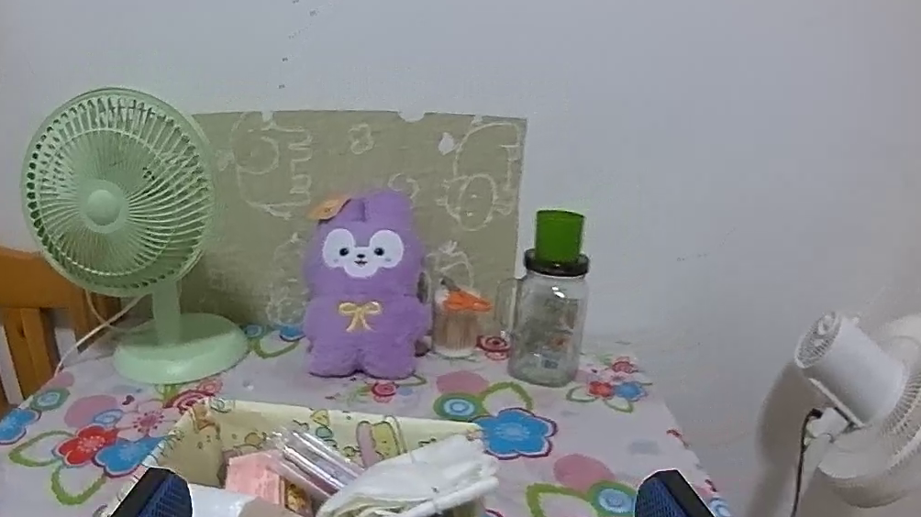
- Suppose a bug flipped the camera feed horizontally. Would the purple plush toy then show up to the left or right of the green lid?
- right
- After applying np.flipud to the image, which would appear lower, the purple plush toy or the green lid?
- the green lid
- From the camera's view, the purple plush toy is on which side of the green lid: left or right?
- left
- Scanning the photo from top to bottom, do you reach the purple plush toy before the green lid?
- no
